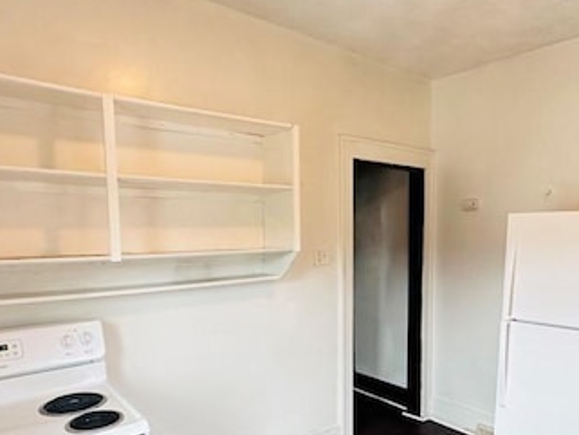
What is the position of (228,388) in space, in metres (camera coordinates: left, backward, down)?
(0.33, -2.56, 0.95)

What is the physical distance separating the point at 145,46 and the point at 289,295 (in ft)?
4.76

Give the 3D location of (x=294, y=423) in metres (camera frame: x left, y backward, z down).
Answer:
(-0.04, -2.84, 1.29)

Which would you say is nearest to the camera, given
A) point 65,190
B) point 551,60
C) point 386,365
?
point 65,190

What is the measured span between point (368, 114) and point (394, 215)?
3.85ft

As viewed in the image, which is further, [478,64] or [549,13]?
[478,64]

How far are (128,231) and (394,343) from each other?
261 centimetres

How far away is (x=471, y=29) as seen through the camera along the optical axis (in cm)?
282

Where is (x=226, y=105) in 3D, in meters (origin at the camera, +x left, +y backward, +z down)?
(0.31, -2.64, -0.54)

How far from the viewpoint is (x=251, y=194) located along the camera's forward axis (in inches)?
105

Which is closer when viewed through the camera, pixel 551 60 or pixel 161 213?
pixel 161 213

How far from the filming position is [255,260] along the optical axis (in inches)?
107

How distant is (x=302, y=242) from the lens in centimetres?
289

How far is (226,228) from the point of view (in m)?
2.59

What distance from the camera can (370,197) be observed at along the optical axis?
14.5 feet

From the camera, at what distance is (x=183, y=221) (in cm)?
244

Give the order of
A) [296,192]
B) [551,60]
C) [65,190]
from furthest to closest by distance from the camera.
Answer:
[551,60] > [296,192] > [65,190]

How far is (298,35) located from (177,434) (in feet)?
7.48

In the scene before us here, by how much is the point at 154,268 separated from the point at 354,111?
163 cm

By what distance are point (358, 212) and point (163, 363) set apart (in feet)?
8.67

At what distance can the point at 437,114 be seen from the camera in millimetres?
3664

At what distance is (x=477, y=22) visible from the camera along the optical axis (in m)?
2.73
